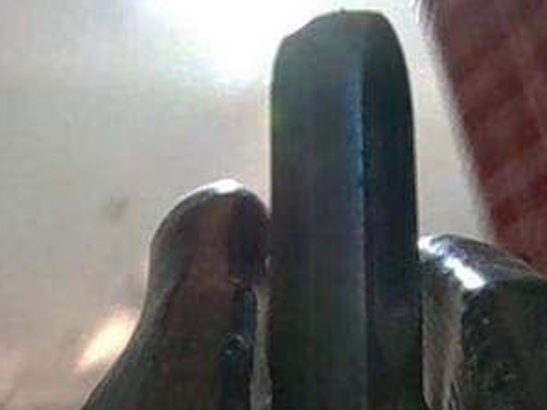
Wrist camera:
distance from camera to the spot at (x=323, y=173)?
8.4 centimetres.

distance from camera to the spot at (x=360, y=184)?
8.3 centimetres.

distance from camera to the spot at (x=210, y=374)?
6.3 centimetres.

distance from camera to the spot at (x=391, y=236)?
8.2 centimetres.

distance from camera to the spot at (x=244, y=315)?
7.1 centimetres.

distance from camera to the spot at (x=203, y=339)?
6.6 centimetres.

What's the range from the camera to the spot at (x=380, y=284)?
7.9 centimetres.

